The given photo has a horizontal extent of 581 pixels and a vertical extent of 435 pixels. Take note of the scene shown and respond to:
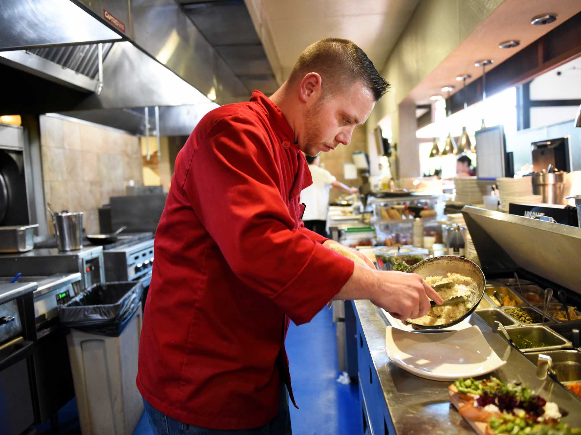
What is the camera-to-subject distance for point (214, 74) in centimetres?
376

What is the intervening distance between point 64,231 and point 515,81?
439 centimetres

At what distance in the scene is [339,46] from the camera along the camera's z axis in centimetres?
115

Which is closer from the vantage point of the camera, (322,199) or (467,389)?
(467,389)

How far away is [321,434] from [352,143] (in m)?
8.78

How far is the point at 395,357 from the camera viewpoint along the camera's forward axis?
4.09ft

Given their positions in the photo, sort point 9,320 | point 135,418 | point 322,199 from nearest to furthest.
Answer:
point 9,320 < point 135,418 < point 322,199

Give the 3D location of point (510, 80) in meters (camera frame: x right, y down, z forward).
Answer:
(2.27, -1.41, 4.03)

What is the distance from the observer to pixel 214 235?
3.13 feet

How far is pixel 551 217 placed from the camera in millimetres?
1632

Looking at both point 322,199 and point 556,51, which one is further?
point 322,199

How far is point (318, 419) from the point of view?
2.66 metres

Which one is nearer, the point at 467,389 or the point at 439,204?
the point at 467,389

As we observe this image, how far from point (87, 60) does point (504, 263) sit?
4.08 metres

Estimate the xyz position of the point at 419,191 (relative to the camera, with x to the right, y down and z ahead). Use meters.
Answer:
(1.83, -0.37, 5.61)

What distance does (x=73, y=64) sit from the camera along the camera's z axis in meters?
3.90

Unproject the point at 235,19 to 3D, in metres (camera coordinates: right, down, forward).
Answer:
(-0.41, -1.48, 3.00)

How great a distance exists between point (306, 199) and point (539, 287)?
419 cm

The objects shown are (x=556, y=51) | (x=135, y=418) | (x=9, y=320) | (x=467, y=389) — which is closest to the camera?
(x=467, y=389)

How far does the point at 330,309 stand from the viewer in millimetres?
4981

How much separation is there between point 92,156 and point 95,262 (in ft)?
9.71

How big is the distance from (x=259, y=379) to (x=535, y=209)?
1.44m

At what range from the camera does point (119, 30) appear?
198 cm
